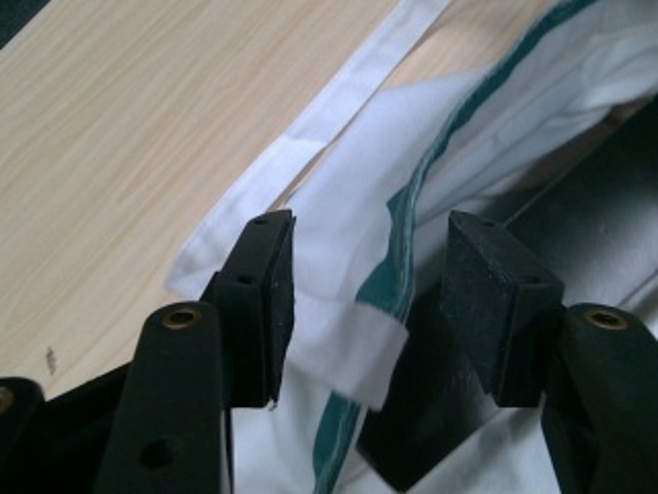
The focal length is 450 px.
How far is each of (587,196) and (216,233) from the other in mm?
186

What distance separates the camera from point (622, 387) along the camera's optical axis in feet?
0.193

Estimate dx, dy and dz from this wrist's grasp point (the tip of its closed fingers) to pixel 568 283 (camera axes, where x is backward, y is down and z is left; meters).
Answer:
(-0.045, 0.011, -0.073)

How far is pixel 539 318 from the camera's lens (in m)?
0.078

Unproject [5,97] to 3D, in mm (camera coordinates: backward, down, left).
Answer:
(-326, -108, 234)

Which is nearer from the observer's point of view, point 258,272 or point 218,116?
point 258,272

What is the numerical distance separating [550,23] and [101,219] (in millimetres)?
260

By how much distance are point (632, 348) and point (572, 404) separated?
0.013 metres

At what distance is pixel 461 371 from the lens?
156 mm

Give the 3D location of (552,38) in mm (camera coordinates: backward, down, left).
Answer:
(-167, -80, -85)

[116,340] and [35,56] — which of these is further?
[35,56]

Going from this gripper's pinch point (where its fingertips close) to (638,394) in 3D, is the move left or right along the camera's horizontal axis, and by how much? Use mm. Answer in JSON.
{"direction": "right", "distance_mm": 28}

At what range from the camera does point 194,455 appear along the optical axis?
5.0 cm

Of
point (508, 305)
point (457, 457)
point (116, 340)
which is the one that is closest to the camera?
point (508, 305)

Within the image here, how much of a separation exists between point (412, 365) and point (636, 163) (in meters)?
0.112

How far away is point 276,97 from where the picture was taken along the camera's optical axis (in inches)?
10.92

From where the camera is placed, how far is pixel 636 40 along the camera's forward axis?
0.574ft

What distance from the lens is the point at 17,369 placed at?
0.264 metres

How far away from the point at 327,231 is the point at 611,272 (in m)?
0.129

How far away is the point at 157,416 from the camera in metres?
0.056

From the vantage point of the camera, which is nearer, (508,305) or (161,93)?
(508,305)

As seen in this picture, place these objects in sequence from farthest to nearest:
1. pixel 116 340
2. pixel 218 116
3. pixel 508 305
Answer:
pixel 218 116, pixel 116 340, pixel 508 305

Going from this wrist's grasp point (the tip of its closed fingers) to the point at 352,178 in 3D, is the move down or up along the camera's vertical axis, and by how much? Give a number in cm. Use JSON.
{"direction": "up", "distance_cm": 3.8}

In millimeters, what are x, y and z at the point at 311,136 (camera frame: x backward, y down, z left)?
(-261, -64, 10)

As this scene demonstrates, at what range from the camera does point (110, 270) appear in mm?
269

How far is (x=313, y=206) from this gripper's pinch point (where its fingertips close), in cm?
13.1

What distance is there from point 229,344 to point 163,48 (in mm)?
290
